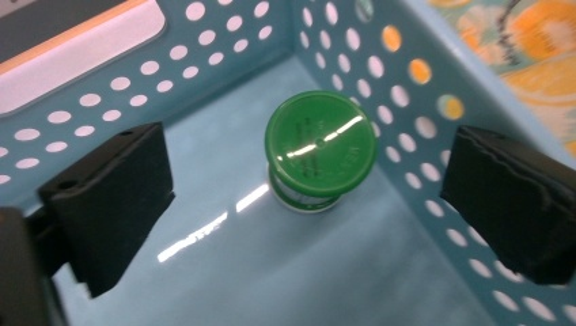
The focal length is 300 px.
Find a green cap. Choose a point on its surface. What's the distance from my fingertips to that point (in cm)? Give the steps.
Where the fingertips would meet: at (300, 150), depth ~ 10.8 cm
Green cap: at (321, 139), depth ~ 10.3 cm
Forward = object depth - fingertip depth = 10.3 - 10.8 = -0.5 cm
Right of the fingertips ~ 0.7 cm
Down from the fingertips ~ -0.4 cm
Distance = sqrt(forward**2 + right**2 + down**2) = sqrt((-0.5)**2 + 0.7**2 + (-0.4)**2) = 0.9 cm
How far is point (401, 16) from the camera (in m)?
0.092
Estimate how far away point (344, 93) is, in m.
0.147
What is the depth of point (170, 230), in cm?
14.9
